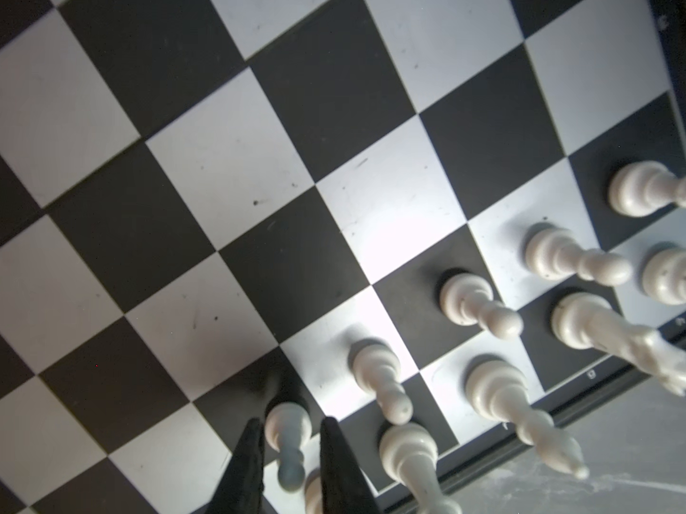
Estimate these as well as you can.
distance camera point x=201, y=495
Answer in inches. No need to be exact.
4 in
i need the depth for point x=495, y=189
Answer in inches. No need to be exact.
4 in
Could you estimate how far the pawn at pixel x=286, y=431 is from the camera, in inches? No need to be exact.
4 in
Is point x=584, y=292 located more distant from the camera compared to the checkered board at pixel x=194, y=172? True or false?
True
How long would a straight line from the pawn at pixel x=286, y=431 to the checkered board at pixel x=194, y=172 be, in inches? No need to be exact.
3 in
